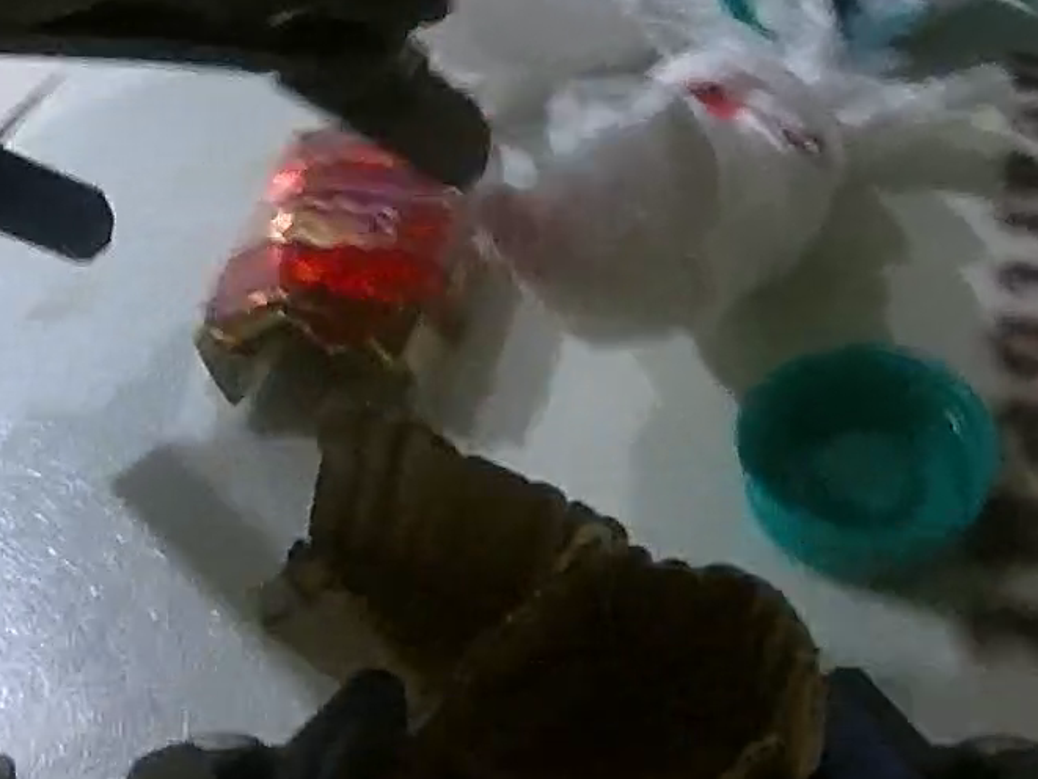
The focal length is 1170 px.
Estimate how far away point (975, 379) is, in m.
0.243
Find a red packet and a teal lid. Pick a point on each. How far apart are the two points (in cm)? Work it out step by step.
Red packet: at (360, 256), depth: about 25.2 cm
Teal lid: at (869, 460), depth: about 22.7 cm
Gap across the image: about 11.5 cm
Depth gap = 25.2 - 22.7 = 2.5 cm
Total distance = sqrt(gap across the image^2 + depth gap^2) = sqrt(11.5^2 + 2.5^2) = 11.8 cm
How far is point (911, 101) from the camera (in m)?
0.295
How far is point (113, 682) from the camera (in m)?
0.208
